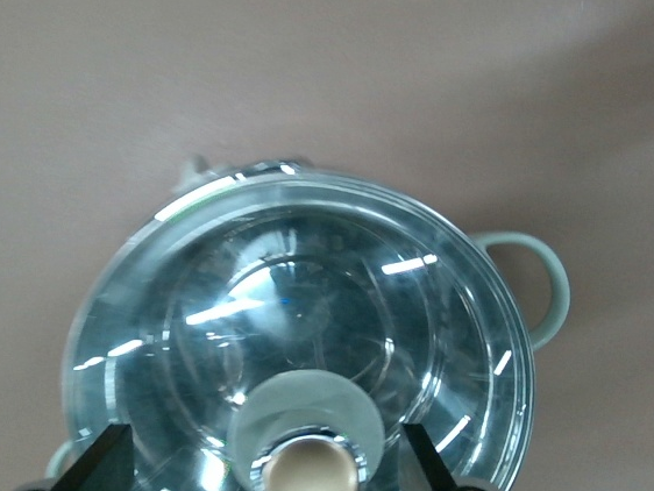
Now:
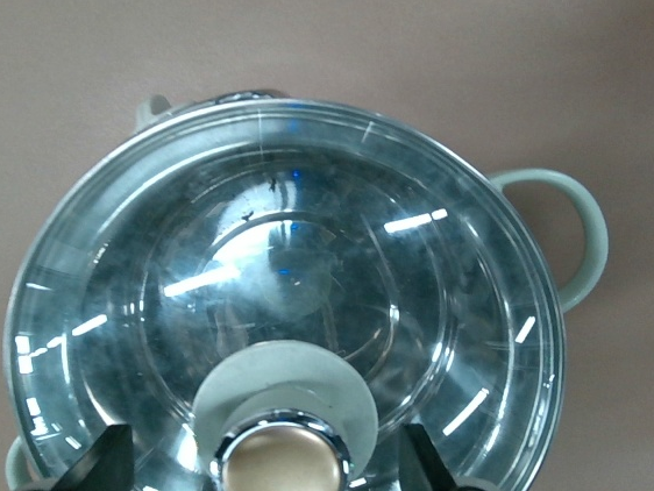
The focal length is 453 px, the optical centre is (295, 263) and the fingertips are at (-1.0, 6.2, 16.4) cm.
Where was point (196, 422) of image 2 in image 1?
[235, 437]
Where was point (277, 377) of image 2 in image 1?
[303, 399]
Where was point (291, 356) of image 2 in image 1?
[314, 382]
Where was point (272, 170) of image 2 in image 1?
[286, 220]
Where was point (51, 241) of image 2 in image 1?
[109, 281]
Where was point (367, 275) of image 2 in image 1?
[365, 311]
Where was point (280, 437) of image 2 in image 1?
[309, 448]
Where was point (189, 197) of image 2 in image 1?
[215, 242]
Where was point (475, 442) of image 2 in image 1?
[461, 458]
